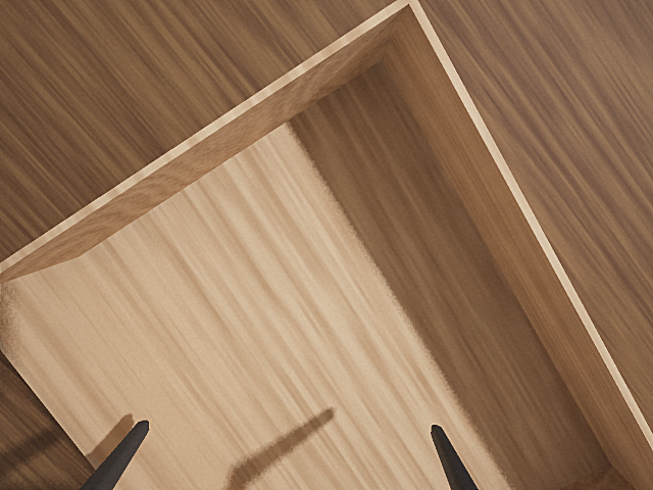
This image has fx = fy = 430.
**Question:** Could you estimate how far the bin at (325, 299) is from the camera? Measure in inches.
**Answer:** about 7.8 inches

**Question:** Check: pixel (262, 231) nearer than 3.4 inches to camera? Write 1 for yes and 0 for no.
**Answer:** 0

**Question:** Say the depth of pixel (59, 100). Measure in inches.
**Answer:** about 7.3 inches

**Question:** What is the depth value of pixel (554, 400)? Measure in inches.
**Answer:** about 8.1 inches

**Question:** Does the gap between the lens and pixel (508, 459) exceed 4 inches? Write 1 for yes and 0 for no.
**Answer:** 1

